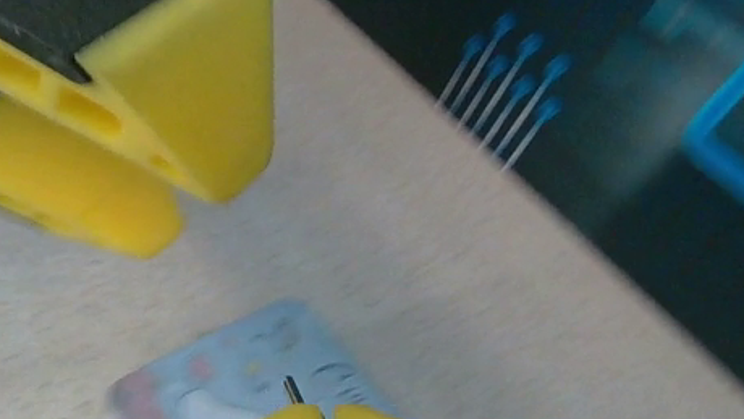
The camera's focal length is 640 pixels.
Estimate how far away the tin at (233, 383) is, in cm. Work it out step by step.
True size ~ 13.8 cm
Opposite edges: (107, 416), (350, 354)
Size in pixels = sqrt((350 - 107)**2 + (416 - 354)**2) = 251 px
Depth = focal length * true size / size in pixels = 640 * 13.8 / 251 = 35.2 cm
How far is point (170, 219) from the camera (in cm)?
16.9
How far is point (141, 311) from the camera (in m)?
0.437
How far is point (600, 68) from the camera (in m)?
0.597
